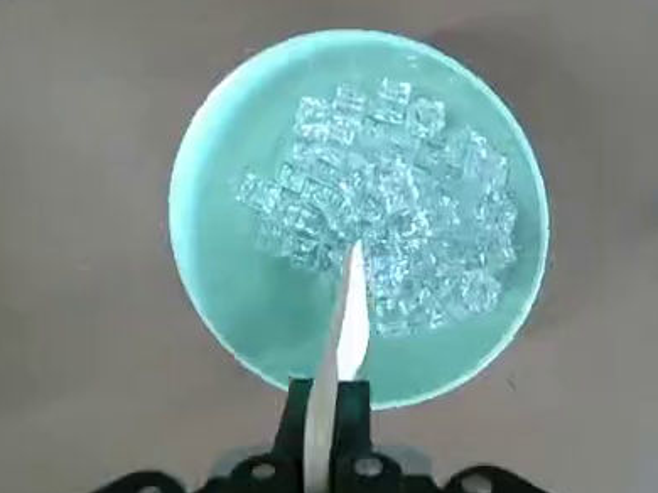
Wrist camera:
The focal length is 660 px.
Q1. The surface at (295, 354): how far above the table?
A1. roughly 86 mm

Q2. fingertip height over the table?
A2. roughly 274 mm

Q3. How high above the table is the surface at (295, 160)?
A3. roughly 42 mm

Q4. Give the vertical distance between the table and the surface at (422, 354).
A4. roughly 76 mm

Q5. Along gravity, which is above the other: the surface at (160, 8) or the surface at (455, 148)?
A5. the surface at (455, 148)

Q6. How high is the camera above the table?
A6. roughly 414 mm

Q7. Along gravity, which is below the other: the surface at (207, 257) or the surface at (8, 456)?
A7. the surface at (8, 456)

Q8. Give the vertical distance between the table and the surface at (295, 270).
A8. roughly 46 mm

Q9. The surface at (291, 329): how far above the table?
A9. roughly 74 mm

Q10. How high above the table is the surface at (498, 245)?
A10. roughly 55 mm

